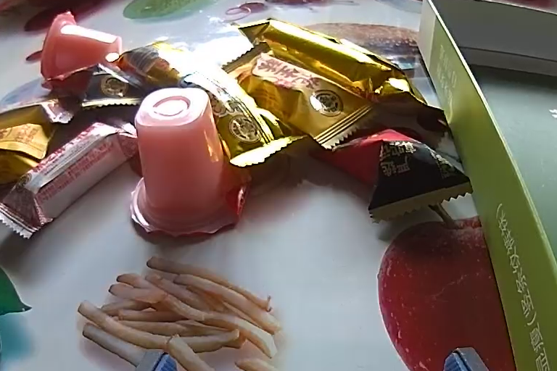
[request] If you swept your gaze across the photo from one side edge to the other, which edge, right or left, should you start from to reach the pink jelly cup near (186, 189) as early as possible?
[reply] left
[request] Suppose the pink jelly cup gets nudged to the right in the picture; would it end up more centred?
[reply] yes
